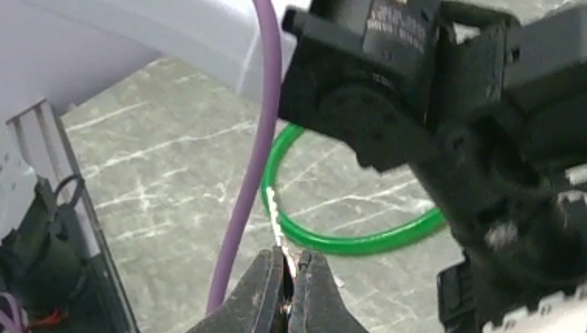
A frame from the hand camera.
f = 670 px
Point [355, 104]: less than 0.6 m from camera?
yes

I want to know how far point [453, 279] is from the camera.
It's roughly 42.4 cm from the lens.

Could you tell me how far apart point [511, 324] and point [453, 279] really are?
My estimate is 8.0 cm.

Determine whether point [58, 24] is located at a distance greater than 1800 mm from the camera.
no

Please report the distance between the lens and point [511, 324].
That's 34.5 cm.

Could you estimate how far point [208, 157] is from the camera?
69.4 cm, roughly.

